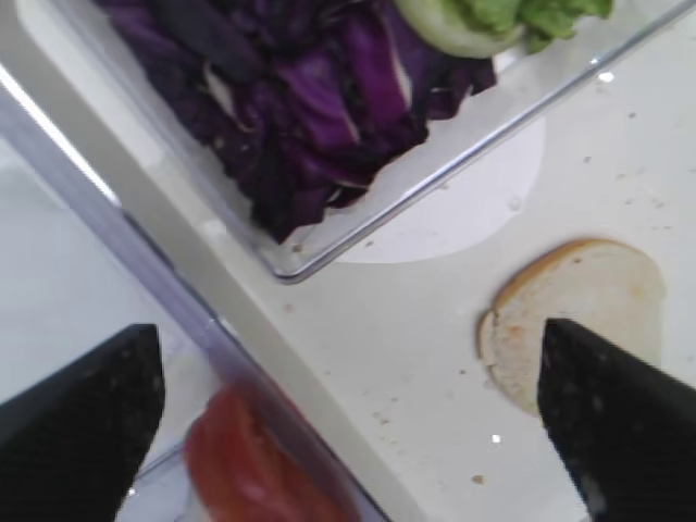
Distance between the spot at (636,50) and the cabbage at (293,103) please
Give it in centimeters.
roughly 15 centimeters

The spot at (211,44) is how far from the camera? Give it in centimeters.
The depth is 17 centimeters.

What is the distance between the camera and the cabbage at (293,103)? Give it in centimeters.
Looks like 18 centimeters.

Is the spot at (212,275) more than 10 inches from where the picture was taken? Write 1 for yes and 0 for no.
0

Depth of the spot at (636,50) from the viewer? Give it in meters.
The camera is 0.22 meters from the spot at (636,50).

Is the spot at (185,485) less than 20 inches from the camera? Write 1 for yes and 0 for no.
1

